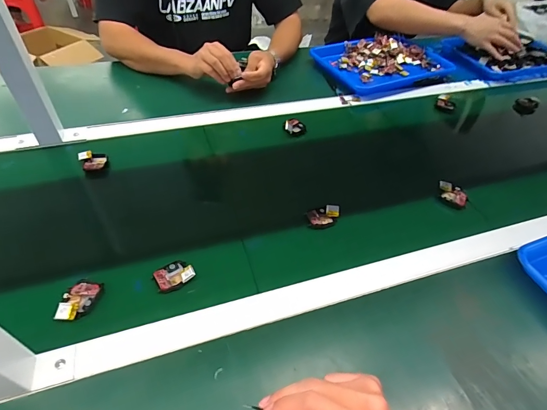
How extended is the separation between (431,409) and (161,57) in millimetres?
806

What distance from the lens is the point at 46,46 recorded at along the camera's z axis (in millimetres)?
2118

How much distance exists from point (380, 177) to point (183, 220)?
0.89 m

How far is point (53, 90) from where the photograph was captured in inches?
32.20

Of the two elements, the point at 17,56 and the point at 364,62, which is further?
the point at 364,62

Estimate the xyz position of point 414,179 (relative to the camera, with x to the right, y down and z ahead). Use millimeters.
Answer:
(688, -123, 1645)

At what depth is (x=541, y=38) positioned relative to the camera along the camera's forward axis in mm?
1057

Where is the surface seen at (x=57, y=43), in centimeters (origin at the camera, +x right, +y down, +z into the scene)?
(-137.0, -102.6, 214.3)

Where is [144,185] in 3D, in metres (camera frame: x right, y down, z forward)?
(-0.434, -0.065, 1.133)

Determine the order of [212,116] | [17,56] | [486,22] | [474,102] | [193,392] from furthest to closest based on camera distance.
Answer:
[474,102] > [486,22] > [212,116] > [17,56] > [193,392]

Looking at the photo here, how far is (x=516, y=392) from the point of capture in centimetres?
38.5

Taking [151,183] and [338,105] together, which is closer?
[338,105]

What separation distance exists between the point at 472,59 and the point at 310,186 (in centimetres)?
62.3

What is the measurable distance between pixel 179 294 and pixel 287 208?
2.805ft

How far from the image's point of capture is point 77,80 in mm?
848

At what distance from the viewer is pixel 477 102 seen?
203.7cm

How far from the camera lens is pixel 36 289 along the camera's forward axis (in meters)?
0.41

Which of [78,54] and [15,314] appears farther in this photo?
[78,54]

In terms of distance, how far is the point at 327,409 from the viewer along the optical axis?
0.26 meters

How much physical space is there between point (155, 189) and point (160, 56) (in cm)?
49.8

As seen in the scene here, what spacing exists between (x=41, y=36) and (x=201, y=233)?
186.1 cm

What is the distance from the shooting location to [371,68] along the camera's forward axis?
88.8 cm

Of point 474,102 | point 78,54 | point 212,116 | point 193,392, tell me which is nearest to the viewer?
point 193,392
